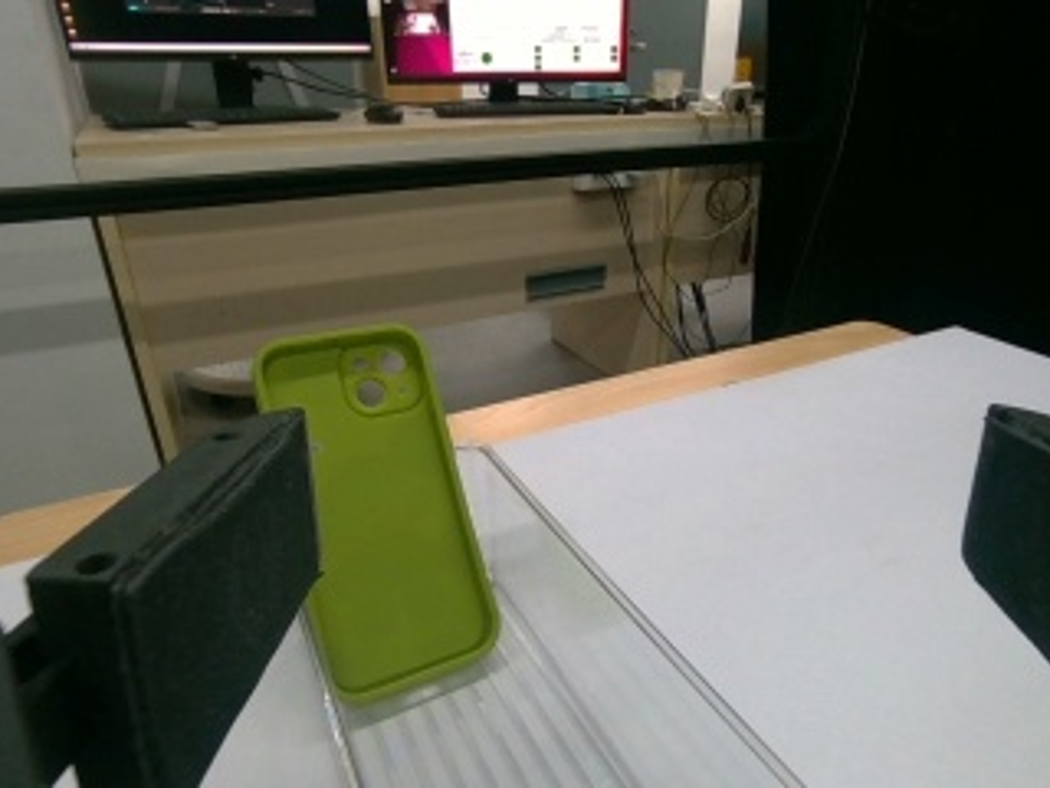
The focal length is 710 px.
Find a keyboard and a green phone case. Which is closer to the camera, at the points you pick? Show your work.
Keyboard: at (231, 116), depth ≈ 143.1 cm
Green phone case: at (405, 612), depth ≈ 30.0 cm
Comparison: 30.0 < 143.1
Answer: green phone case
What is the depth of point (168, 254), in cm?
127.5
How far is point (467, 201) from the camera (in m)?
1.499
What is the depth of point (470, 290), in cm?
159.7
